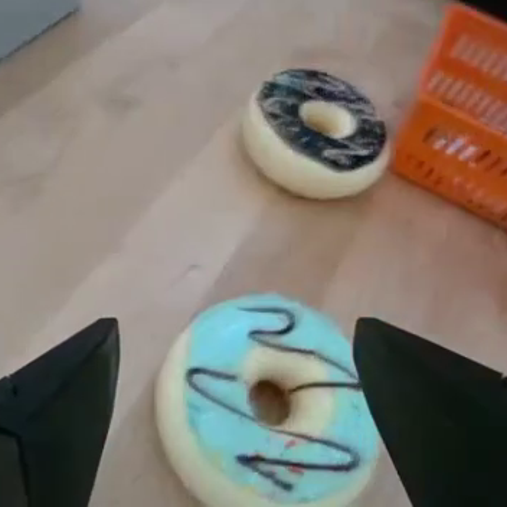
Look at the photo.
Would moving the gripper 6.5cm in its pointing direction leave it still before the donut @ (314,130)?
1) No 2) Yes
2)
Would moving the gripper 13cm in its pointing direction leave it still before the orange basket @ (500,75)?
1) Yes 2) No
1)
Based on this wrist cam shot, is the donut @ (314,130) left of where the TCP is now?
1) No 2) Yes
1)
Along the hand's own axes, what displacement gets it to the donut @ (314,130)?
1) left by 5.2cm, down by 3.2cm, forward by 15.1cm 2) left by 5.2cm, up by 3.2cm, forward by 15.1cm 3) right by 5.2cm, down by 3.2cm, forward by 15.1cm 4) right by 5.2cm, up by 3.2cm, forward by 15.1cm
4)
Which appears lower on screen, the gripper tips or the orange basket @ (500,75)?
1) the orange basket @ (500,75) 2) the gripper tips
2)
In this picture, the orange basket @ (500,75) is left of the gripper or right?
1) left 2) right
2)
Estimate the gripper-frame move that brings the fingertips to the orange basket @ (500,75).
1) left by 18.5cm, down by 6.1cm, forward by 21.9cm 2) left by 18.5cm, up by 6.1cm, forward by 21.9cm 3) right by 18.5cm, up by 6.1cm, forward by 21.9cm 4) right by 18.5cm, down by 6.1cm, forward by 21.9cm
3)
